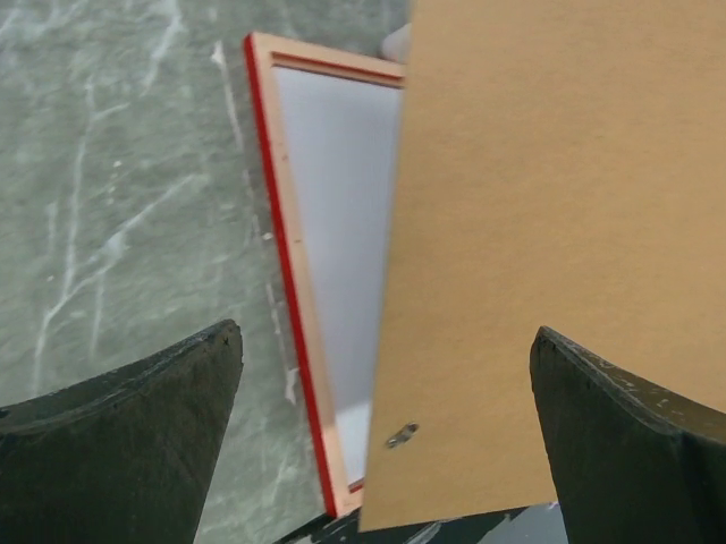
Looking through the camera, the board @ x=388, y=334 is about 0.254 m away.
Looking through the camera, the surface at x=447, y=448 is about 0.293 m away.
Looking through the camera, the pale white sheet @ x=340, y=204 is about 0.500 m away.
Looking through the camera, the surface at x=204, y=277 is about 0.408 m away.
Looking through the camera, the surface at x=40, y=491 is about 0.070 m away.
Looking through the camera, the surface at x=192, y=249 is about 0.404 m away.
